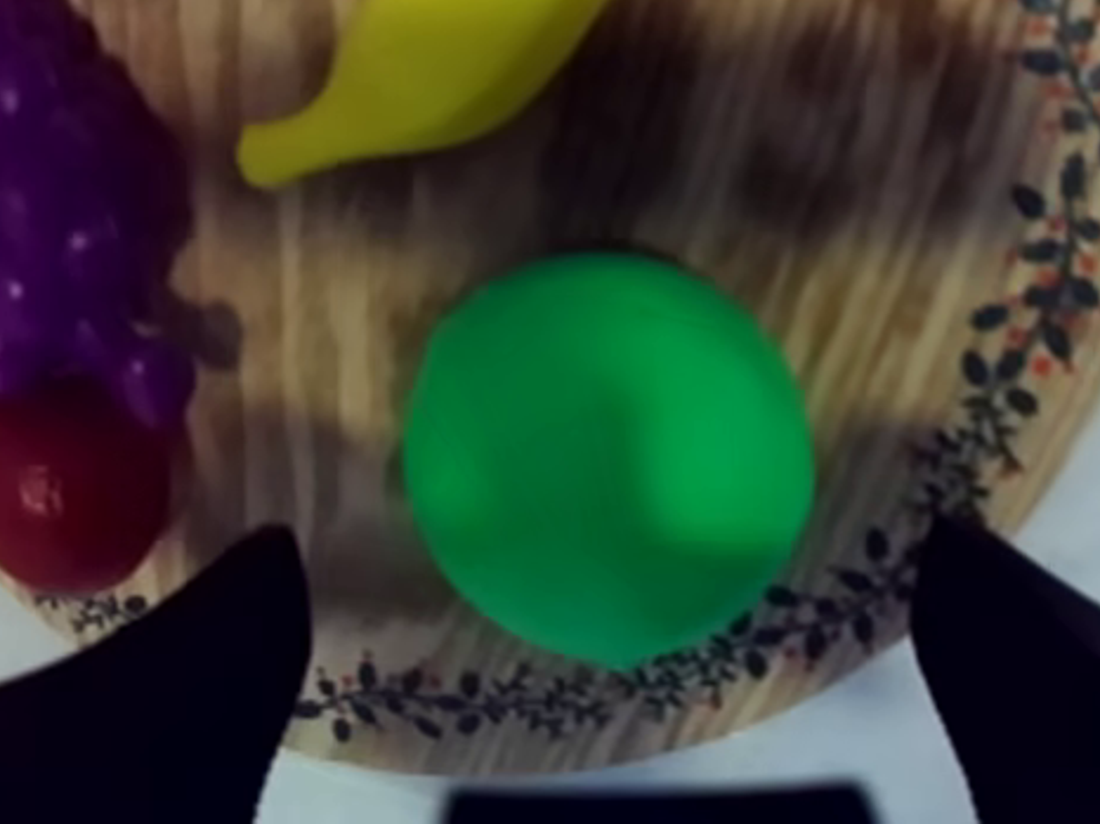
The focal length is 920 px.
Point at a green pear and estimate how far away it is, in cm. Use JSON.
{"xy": [607, 456], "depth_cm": 13.6}
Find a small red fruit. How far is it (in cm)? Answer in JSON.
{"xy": [64, 485], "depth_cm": 15.7}
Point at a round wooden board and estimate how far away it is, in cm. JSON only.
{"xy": [886, 159], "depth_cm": 16.9}
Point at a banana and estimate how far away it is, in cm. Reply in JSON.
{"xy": [440, 46], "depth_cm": 14.2}
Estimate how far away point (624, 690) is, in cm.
21.2
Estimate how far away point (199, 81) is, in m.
0.169
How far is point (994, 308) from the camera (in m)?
0.175
